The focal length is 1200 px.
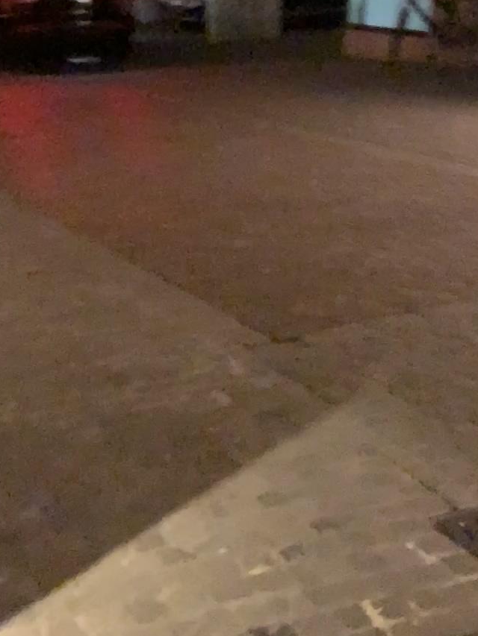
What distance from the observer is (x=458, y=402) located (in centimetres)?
376

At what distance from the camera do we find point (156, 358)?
424 centimetres

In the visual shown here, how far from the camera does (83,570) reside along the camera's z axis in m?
2.75

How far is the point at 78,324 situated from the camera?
15.1 ft

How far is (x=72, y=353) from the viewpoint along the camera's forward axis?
14.1ft

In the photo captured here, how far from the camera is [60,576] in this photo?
2.72m

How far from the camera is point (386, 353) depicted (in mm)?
4226

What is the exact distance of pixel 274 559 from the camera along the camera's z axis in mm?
2804
